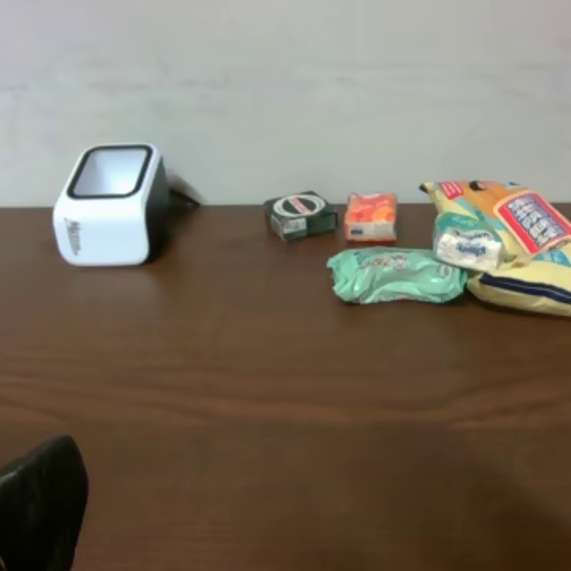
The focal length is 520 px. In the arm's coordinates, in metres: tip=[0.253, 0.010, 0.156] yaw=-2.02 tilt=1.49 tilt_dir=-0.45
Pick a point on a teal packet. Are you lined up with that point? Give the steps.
Teal packet: pixel (381, 275)
Going straight down, the gripper lands: below the image
Gap right in the image ≈ 0.034 m
Gap up in the image ≈ 0.300 m
Image right, in the arm's axes = (cos(yaw), sin(yaw)) = (cos(-2.02), sin(-2.02)) = (-0.434, -0.901)
Image up, in the arm's axes = (-sin(yaw), cos(yaw)) = (0.901, -0.434)
Move = gap right × image right + gap up × image up = 0.034 × (-0.434, -0.901) + 0.300 × (0.901, -0.434) = (0.256, -0.161) m
Goal = tip + move = (0.253, 0.010) + (0.256, -0.161) = (0.509, -0.151) m
Distance to move = √(0.256² + (-0.161)²) = 0.302 m
Lined up (within 0.02 m)? 0.302 ≥ 0.02, so no
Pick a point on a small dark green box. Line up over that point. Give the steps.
Small dark green box: pixel (300, 214)
Going straight down, the gripper lands: below the image
Gap right in the image ≈ -0.039 m
Gap up in the image ≈ 0.421 m
Image right, in the arm's axes = (cos(yaw), sin(yaw)) = (cos(-2.02), sin(-2.02)) = (-0.434, -0.901)
Image up, in the arm's axes = (-sin(yaw), cos(yaw)) = (0.901, -0.434)
Move = gap right × image right + gap up × image up = -0.039 × (-0.434, -0.901) + 0.421 × (0.901, -0.434) = (0.396, -0.148) m
Goal = tip + move = (0.253, 0.010) + (0.396, -0.148) = (0.649, -0.138) m
Distance to move = √(0.396² + (-0.148)²) = 0.423 m
Lined up to begin with (within 0.02 m)? 0.423 ≥ 0.02, so no
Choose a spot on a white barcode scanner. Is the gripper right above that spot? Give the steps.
White barcode scanner: pixel (110, 211)
Going straight down, the gripper lands: below the image
Gap right in the image ≈ -0.207 m
Gap up in the image ≈ 0.370 m
Image right, in the arm's axes = (cos(yaw), sin(yaw)) = (cos(-2.02), sin(-2.02)) = (-0.434, -0.901)
Image up, in the arm's axes = (-sin(yaw), cos(yaw)) = (0.901, -0.434)
Move = gap right × image right + gap up × image up = -0.207 × (-0.434, -0.901) + 0.370 × (0.901, -0.434) = (0.423, 0.026) m
Goal = tip + move = (0.253, 0.010) + (0.423, 0.026) = (0.676, 0.036) m
Distance to move = √(0.423² + 0.026²) = 0.424 m
Lined up (within 0.02 m)? 0.424 ≥ 0.02, so no
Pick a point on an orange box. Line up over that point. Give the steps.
Orange box: pixel (371, 213)
Going straight down, the gripper lands: below the image
Gap right in the image ≈ 0.032 m
Gap up in the image ≈ 0.407 m
Image right, in the arm's axes = (cos(yaw), sin(yaw)) = (cos(-2.02), sin(-2.02)) = (-0.434, -0.901)
Image up, in the arm's axes = (-sin(yaw), cos(yaw)) = (0.901, -0.434)
Move = gap right × image right + gap up × image up = 0.032 × (-0.434, -0.901) + 0.407 × (0.901, -0.434) = (0.353, -0.205) m
Goal = tip + move = (0.253, 0.010) + (0.353, -0.205) = (0.606, -0.195) m
Distance to move = √(0.353² + (-0.205)²) = 0.408 m
Lined up to begin with (within 0.02 m)? 0.408 ≥ 0.02, so no
